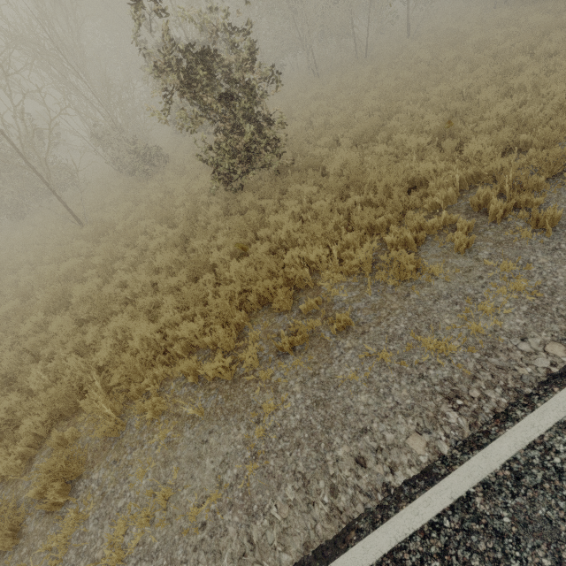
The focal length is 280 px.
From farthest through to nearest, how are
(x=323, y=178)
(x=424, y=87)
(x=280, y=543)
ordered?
(x=424, y=87)
(x=323, y=178)
(x=280, y=543)

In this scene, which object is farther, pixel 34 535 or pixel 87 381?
pixel 87 381

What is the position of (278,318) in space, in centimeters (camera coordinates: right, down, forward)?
(-9, 65, 514)

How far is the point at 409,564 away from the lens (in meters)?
2.39

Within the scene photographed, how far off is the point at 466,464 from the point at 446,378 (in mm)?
976

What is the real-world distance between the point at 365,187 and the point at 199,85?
4.53 metres

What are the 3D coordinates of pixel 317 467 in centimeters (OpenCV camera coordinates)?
(39, 213, 327)

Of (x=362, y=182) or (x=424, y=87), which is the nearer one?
(x=362, y=182)

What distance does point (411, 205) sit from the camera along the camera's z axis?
637 cm

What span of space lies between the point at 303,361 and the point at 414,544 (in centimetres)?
230

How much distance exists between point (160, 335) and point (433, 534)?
5.10 m

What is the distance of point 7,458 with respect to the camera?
4.55 m

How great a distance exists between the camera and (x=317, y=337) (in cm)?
455

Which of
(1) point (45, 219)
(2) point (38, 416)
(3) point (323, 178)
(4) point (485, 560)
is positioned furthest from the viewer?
(1) point (45, 219)

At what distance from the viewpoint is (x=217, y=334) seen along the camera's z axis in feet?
15.9

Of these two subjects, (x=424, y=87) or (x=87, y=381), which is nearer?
(x=87, y=381)

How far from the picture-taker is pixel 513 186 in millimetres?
5641

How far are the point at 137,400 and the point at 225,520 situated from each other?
233cm

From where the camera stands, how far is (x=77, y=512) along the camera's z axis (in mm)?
3785

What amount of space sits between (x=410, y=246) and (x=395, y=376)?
2.56m

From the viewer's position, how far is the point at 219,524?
125 inches

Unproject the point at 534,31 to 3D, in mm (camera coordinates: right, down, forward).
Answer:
(9905, -9905, 11141)

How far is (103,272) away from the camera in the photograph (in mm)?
8367
